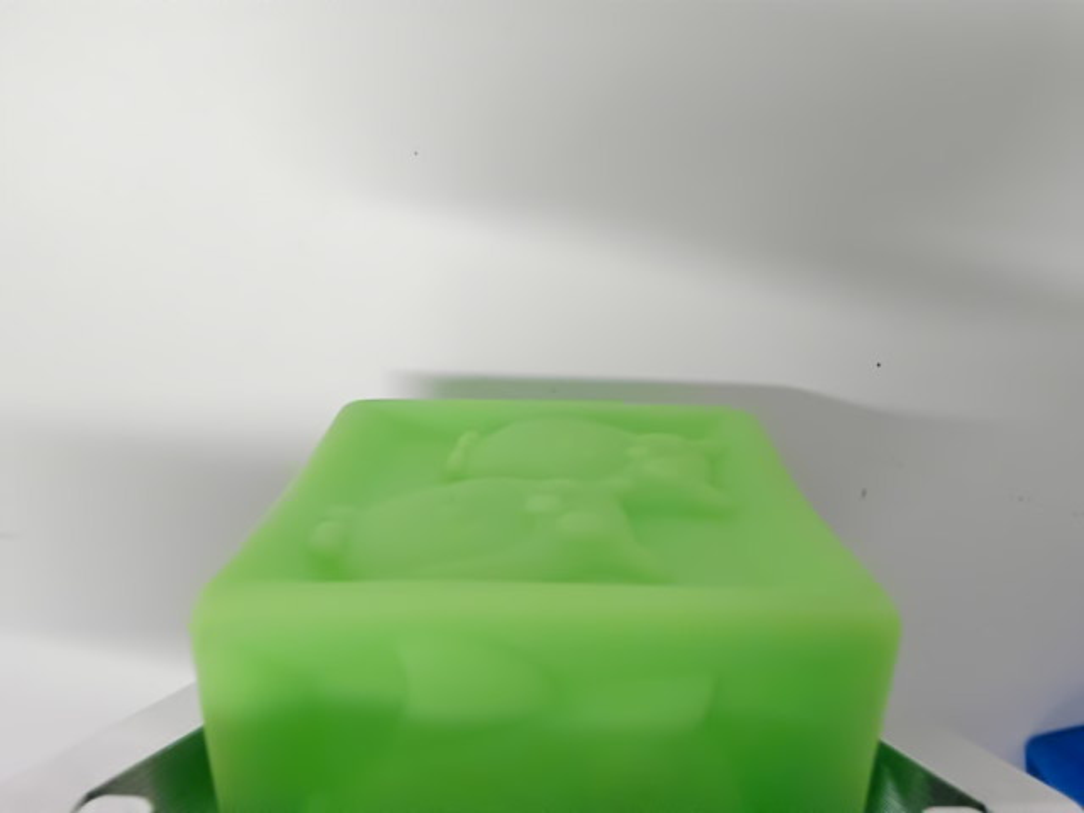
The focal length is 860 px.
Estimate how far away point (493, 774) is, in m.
0.074
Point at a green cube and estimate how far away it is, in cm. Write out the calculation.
Pixel: (502, 605)
Opposite edges: (199, 607), (891, 607)
Apparent size = 891 - 199 = 692 px
True size ≈ 5.6 cm
Distance from the camera = focal length · true size / apparent size = 860 · 5.6 / 692 = 7.0 cm
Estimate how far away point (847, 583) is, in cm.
7.3
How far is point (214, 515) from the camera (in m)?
0.130
